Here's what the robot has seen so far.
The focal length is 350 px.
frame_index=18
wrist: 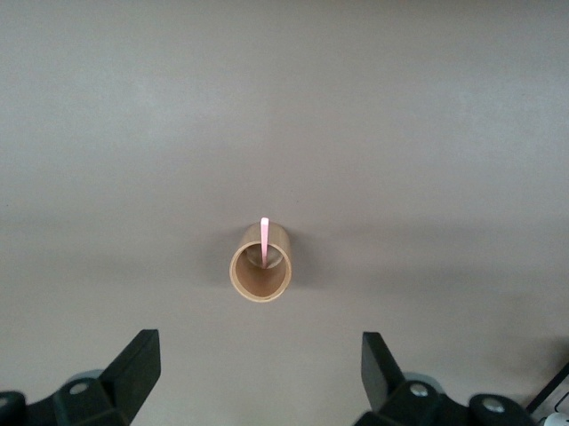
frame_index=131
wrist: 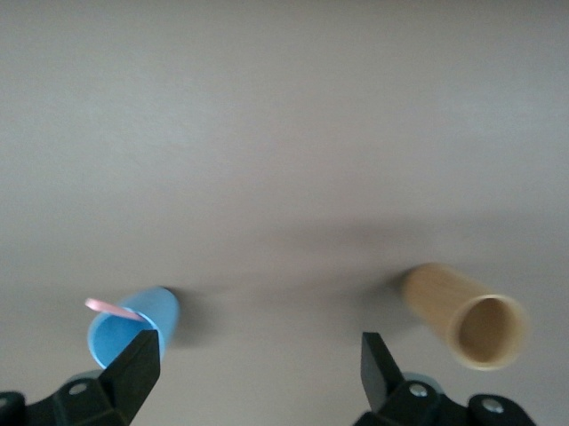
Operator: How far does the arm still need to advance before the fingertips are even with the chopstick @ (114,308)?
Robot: 7 inches.
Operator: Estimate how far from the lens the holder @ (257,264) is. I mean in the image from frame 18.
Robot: 22 inches.
